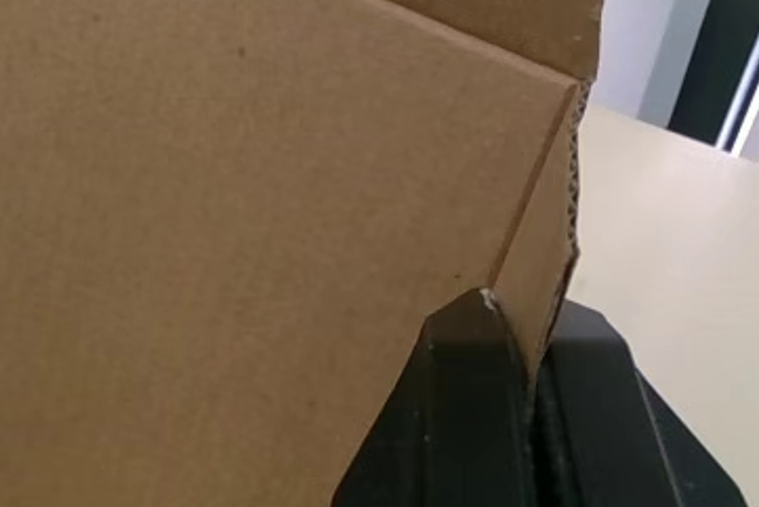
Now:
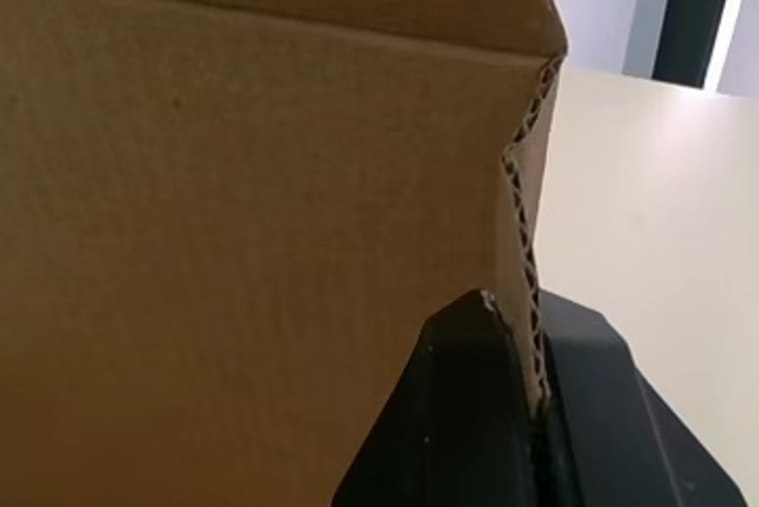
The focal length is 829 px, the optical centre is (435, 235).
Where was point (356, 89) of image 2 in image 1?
moved
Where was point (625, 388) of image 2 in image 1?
on the gripper
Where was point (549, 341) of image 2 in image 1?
on the gripper
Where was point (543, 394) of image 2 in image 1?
on the gripper
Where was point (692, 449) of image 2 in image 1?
on the gripper
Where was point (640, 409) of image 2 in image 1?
on the gripper
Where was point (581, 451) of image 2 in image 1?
on the gripper
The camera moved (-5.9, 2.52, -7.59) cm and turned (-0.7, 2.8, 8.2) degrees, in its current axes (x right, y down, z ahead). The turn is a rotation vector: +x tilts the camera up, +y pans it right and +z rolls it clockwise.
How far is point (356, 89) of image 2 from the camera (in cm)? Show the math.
In image 1: it moved, so can't triangulate
Depth ≈ 9.9 cm
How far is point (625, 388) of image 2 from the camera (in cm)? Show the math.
In image 1: it moves with the camera, so can't triangulate
Depth ≈ 7.1 cm
